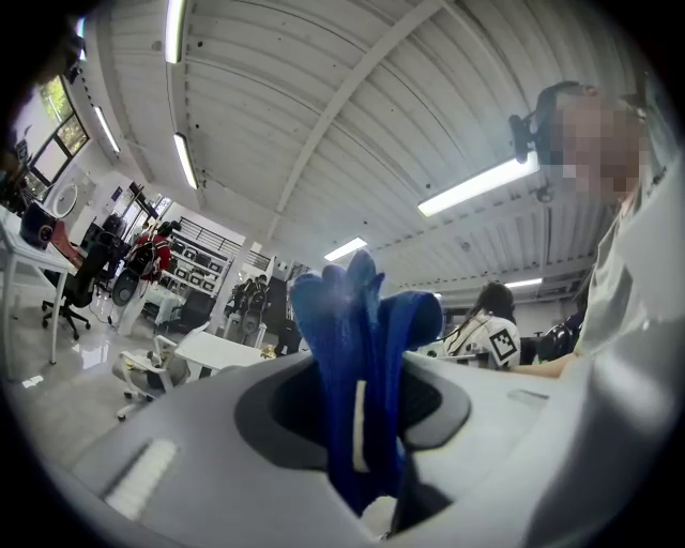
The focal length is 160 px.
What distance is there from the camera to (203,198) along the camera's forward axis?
2.905 meters

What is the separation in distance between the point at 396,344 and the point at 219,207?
185.62 inches

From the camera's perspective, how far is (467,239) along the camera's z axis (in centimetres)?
225.9

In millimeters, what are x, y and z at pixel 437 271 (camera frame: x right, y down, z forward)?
(2112, -30, 3477)

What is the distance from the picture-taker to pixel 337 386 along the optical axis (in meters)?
0.074

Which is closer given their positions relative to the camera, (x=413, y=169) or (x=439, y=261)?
(x=413, y=169)

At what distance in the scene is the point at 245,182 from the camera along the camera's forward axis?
230.9 centimetres

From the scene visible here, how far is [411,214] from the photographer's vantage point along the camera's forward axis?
2201mm

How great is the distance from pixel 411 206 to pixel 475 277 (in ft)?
8.738

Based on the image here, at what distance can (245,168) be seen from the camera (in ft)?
6.632

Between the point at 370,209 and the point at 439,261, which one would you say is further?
the point at 439,261

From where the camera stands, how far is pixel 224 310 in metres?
3.440

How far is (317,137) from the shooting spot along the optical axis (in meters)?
1.320

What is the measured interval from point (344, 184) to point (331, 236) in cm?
140.1

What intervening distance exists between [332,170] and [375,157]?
57.9 centimetres

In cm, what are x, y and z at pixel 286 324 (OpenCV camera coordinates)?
(-110.9, 96.1, 277.9)

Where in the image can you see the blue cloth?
(365, 321)
